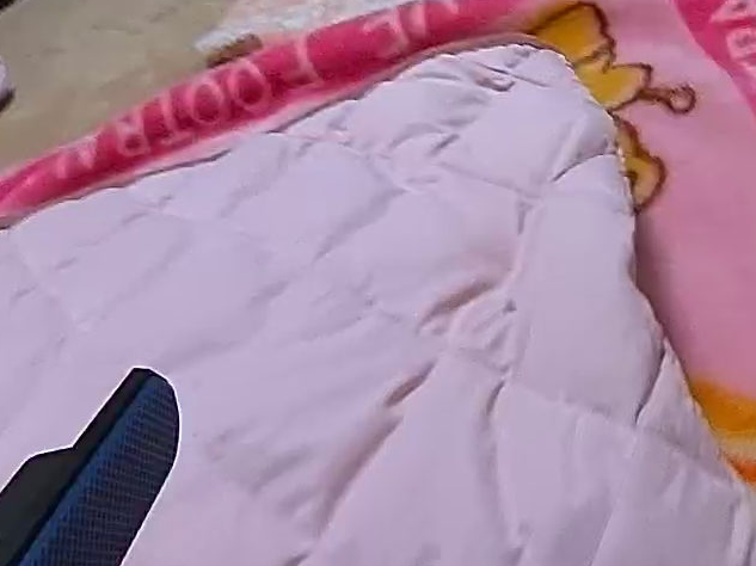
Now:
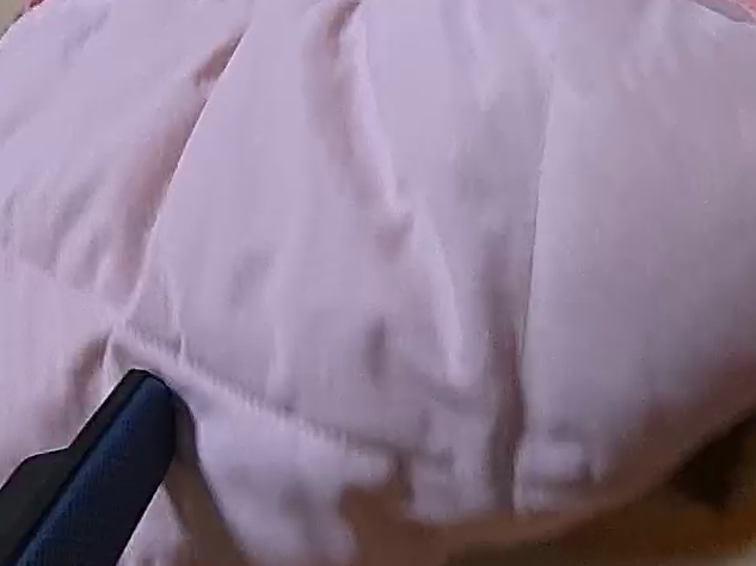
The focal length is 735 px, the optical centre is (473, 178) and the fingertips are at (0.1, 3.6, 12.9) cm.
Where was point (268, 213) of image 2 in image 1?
[438, 524]
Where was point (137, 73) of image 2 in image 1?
[323, 356]
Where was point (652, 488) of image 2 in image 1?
out of view
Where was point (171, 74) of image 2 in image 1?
[352, 372]
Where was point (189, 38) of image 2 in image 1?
[366, 347]
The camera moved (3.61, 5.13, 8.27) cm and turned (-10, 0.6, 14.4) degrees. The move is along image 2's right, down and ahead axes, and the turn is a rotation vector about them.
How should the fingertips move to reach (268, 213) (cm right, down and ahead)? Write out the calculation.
Same point in image 1: (438, 524)
Lens distortion: noticeable, but triangulation still works here
With the camera's turn undone = (438, 524) rotated by (10, -0.6, -14.4) degrees = (499, 378)
Shift in x = 499 - 268 = 231 px
Pixels from centre = 499 - 473 = 26 px
Depth = (focal length * move right - pixels from centre * move ahead) / shift = (735 * 3.61 - 26 * 8.27) / 231 = (2653.35 - 215.02) / 231 = 2438.33 / 231 = 10.6 cm
Right of the camera = (x - centre x) * depth / focal length = (268 - 473) * 10.6 / 735 = -3.0 cm
Down from the camera = (y - centre y) * depth / focal length = (213 - 178) * 10.6 / 735 = 0.5 cm
From the fingertips = (right, down, depth) - fingertips = (-3.0, 0.5, 10.6) - (0.1, 3.6, 12.9) = (-3.1, -3.1, -2.3) cm
Would the fingertips close on that exact spot? no
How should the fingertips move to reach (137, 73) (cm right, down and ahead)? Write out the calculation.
Same point in image 1: (323, 356)
Lens distortion: too large to triangulate
Depth ~ 14.5 cm
Right of the camera ~ -7.2 cm
Down from the camera ~ -2.3 cm
From the fingertips = (right, down, depth) - fingertips = (-7.2, -2.3, 14.5) - (0.1, 3.6, 12.9) = (-7.3, -5.9, 1.6) cm
Would the fingertips close on that exact spot? no
